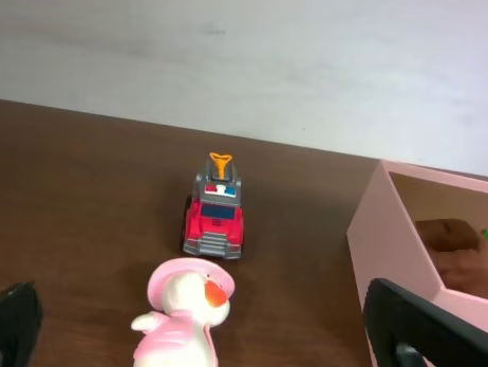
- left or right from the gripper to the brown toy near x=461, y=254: Right
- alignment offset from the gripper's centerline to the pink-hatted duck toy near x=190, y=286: Left: 1 centimetre, then down: 10 centimetres
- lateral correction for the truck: 1 centimetre to the right
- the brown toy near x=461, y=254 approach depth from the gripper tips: 18 centimetres
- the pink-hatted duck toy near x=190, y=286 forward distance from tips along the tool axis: 11 centimetres
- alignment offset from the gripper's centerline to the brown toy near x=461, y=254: Right: 24 centimetres, down: 13 centimetres
